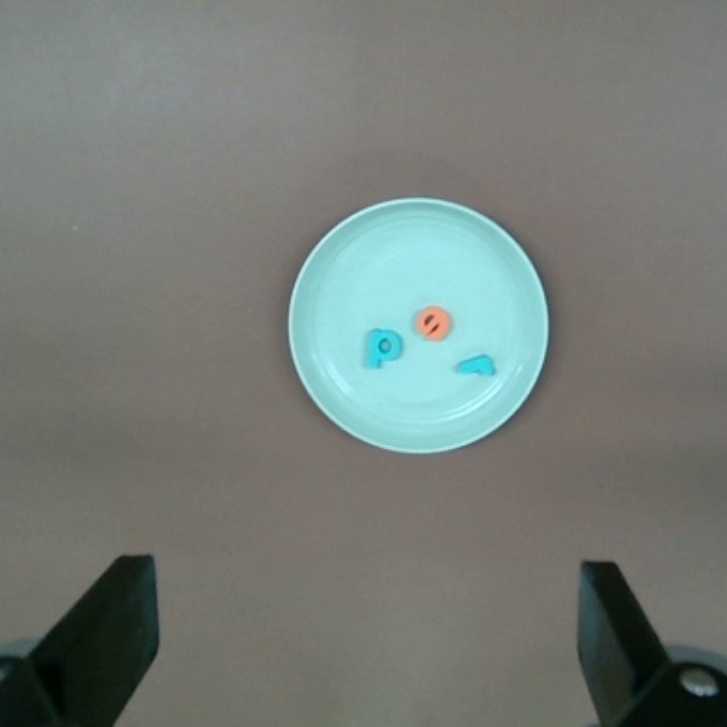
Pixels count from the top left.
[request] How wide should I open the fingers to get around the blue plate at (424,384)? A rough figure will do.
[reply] Approx. 20cm.
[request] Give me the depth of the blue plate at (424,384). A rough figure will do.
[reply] Approx. 58cm.
